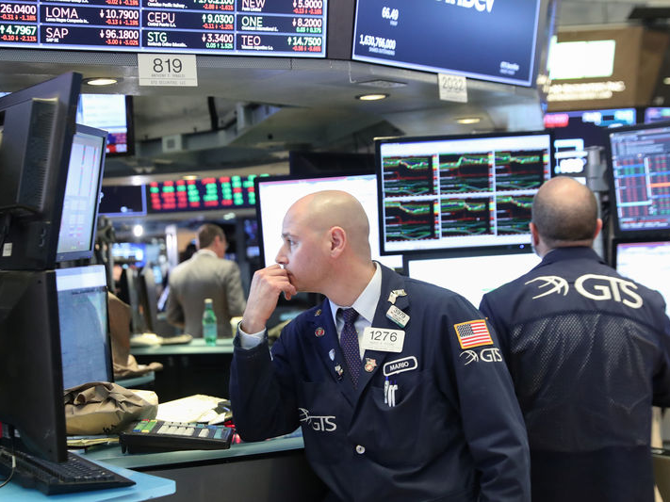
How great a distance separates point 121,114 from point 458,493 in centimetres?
337

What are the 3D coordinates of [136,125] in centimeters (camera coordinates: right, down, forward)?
(-196, -124, 737)

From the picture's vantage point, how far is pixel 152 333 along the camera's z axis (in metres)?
4.80

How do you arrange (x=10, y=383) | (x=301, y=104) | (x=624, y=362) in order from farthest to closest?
1. (x=301, y=104)
2. (x=624, y=362)
3. (x=10, y=383)

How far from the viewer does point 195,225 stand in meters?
12.8

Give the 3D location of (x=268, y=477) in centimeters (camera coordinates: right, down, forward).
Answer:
(-17, 59, 195)

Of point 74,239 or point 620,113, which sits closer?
point 74,239

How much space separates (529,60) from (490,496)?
9.00ft

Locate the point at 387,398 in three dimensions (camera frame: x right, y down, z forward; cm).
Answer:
(12, 35, 174)

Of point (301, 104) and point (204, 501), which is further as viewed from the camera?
point (301, 104)

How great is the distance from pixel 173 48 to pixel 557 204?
1465 millimetres

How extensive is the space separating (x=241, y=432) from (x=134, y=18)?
1.56 meters

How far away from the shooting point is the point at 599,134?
5.79 meters

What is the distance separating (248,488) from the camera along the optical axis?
1.93m

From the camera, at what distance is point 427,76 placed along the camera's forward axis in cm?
338

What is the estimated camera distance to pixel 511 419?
5.47ft

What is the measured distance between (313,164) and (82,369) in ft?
4.69

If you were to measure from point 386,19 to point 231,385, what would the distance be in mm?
1905

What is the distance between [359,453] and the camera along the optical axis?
1.75 meters

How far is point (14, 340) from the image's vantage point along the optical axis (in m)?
1.43

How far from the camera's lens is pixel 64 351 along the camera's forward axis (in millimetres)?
2422

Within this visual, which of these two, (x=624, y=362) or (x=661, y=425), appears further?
(x=661, y=425)

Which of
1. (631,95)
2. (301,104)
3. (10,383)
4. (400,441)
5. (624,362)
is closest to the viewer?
(10,383)
